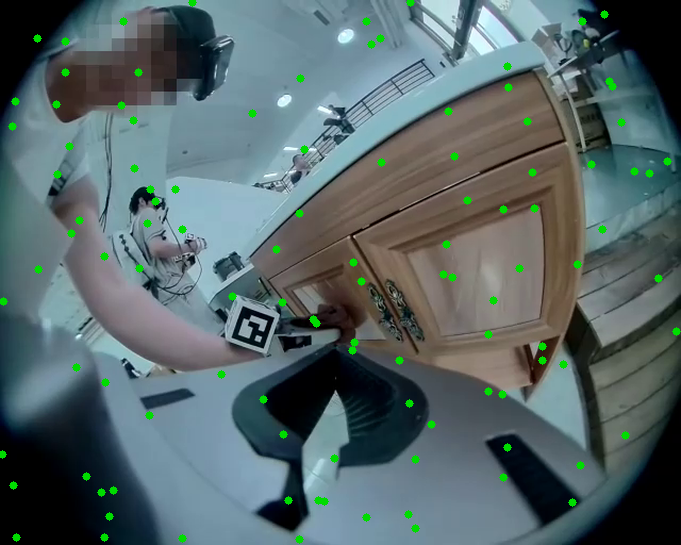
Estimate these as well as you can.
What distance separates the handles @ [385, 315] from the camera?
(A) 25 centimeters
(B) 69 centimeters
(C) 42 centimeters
(A)

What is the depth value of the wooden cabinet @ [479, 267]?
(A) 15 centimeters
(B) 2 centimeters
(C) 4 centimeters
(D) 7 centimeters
(A)

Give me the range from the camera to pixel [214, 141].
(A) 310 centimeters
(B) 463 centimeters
(A)

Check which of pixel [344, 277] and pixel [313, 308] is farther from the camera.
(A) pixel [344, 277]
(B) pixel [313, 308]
(B)

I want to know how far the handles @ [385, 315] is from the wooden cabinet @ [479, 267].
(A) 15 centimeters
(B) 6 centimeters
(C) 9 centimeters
(A)

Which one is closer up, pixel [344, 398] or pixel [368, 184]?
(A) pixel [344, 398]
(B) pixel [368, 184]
(A)

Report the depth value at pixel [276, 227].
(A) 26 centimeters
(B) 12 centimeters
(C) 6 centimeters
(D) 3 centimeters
(A)

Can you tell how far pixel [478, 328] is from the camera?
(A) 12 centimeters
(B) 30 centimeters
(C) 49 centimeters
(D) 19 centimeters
(D)

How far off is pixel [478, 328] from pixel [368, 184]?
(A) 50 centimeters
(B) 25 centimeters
(B)

